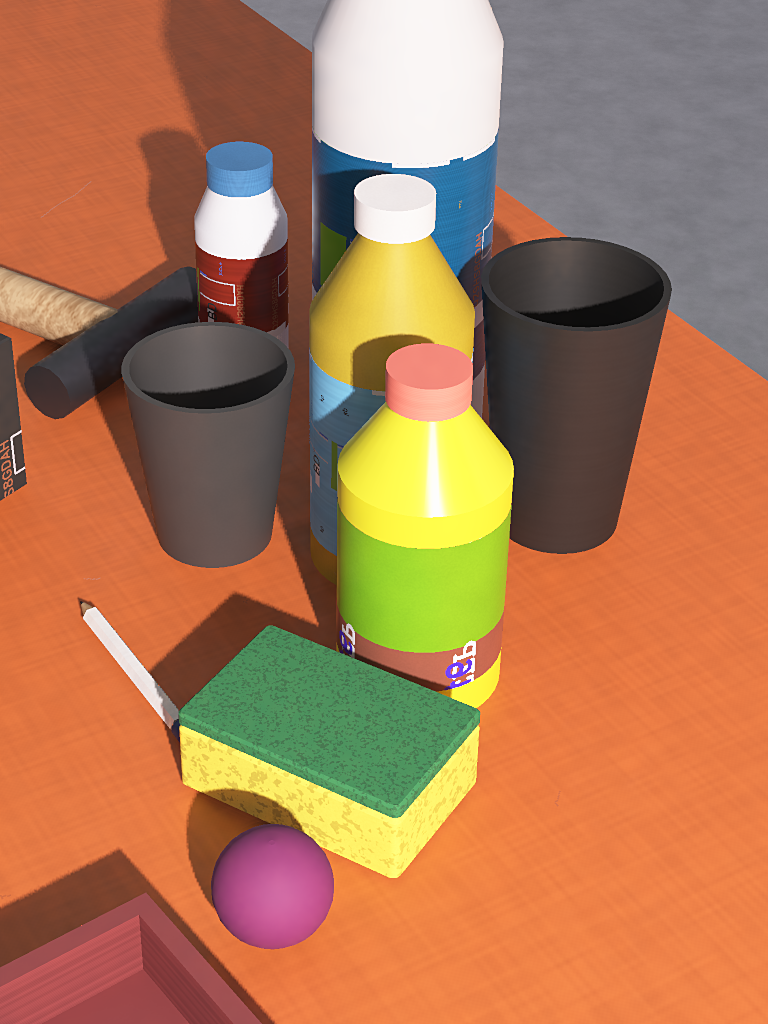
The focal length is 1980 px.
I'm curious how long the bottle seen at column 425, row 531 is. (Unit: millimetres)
125 millimeters
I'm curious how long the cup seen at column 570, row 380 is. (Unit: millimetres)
128 millimeters
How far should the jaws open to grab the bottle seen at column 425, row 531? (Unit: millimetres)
61 millimeters
